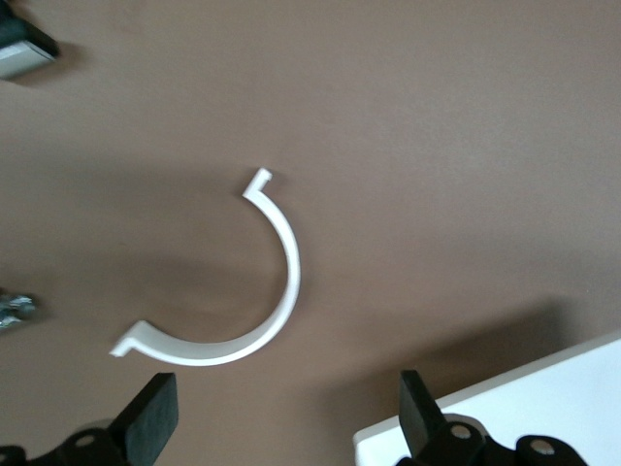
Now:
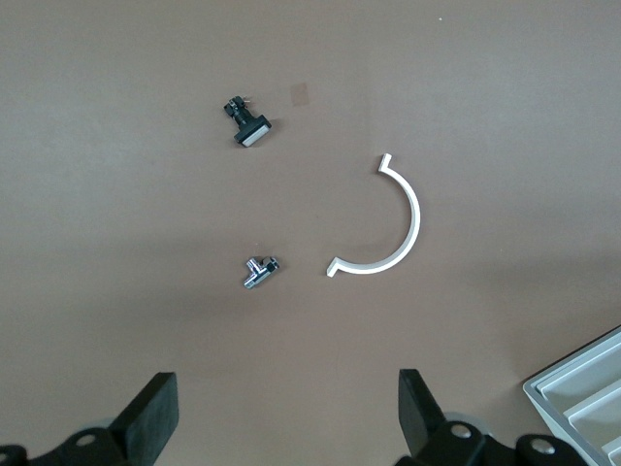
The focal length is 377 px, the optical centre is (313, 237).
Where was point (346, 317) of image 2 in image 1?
hidden
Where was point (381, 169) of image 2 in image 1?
[248, 193]
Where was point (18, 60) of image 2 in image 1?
out of view
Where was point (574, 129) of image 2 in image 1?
[570, 210]
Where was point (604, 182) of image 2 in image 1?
[585, 298]
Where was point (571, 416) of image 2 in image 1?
out of view
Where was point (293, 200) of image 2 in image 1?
[81, 204]
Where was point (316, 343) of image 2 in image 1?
hidden
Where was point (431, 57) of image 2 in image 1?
[384, 19]
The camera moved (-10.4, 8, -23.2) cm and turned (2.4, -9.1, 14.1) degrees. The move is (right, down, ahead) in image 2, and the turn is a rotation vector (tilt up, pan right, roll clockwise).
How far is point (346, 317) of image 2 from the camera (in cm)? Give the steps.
Same point in image 1: hidden, so can't triangulate
Depth ≈ 58.0 cm
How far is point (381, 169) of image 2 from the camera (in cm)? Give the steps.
Same point in image 1: (248, 193)
Lens distortion: small
Without the rotation = (248, 193) rotated by (-2.4, 9.1, -14.1) degrees = (301, 219)
Parallax in x = 301 - 381 = -80 px
Pixels from centre = 301 - 313 = -12 px
Depth = (focal length * move right - pixels from centre * move ahead) / parallax = (377 * (-10.4) - (-12) * (-23.2)) / (-80) = (-3920.8 - 278.4) / (-80) = -4199.2 / (-80) = 52.5 cm
